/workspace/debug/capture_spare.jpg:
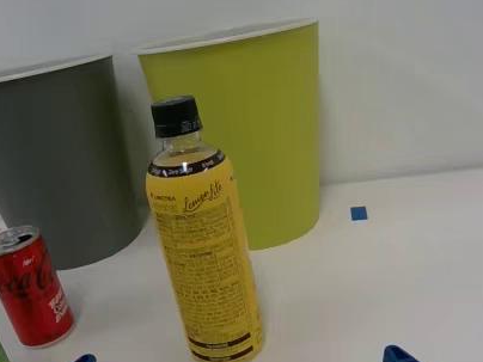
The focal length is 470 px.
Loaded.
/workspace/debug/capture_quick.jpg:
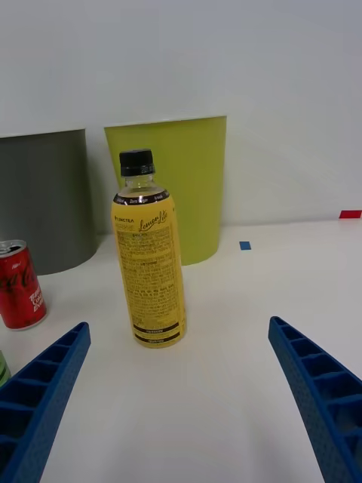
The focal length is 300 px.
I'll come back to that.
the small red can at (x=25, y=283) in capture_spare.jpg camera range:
41 cm
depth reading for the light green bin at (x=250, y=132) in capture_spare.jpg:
47 cm
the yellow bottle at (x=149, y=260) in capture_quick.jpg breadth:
6 cm
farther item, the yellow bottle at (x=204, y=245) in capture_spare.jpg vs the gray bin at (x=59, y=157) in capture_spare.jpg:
the gray bin
